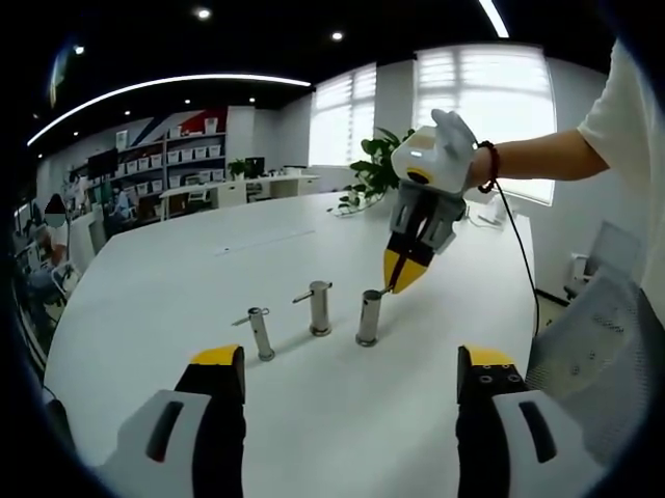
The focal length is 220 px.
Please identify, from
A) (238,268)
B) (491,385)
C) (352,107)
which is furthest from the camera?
(352,107)

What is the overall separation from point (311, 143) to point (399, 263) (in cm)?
458.4

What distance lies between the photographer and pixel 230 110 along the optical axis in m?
3.944

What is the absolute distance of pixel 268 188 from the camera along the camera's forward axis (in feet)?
14.031

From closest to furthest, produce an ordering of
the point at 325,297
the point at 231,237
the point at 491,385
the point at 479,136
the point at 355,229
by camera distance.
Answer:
1. the point at 491,385
2. the point at 325,297
3. the point at 231,237
4. the point at 355,229
5. the point at 479,136

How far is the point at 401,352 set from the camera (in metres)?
0.228

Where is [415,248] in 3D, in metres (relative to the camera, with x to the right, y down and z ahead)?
(0.075, -0.005, 0.235)

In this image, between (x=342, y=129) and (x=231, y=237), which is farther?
(x=342, y=129)

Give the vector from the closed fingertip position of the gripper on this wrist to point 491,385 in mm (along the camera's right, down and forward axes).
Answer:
(54, -6, -55)

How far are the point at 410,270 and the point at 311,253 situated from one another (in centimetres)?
28.2

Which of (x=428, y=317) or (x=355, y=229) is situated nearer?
(x=428, y=317)

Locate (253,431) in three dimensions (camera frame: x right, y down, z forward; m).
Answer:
(-0.079, 0.150, 0.126)

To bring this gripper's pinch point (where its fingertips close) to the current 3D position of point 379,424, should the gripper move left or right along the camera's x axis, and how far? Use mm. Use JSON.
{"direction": "right", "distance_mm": 25}

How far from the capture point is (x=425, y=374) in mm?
196

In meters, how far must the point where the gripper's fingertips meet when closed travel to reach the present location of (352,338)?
0.141

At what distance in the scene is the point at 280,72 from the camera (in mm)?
3190

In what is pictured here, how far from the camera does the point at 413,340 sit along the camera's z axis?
0.245 meters

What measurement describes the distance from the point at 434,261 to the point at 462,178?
0.311 metres

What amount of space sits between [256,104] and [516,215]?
228.64 inches

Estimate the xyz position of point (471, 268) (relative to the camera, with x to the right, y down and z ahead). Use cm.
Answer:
(28.1, 3.5, 44.3)

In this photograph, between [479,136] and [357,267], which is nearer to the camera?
[357,267]

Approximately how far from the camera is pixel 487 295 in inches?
13.24

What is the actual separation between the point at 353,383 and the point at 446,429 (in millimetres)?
102

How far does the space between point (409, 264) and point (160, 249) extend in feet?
2.071

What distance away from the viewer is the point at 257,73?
113.23 inches

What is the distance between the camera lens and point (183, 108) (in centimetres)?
320.8

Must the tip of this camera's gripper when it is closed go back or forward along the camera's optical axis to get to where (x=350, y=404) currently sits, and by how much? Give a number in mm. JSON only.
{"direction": "forward", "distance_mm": 50}
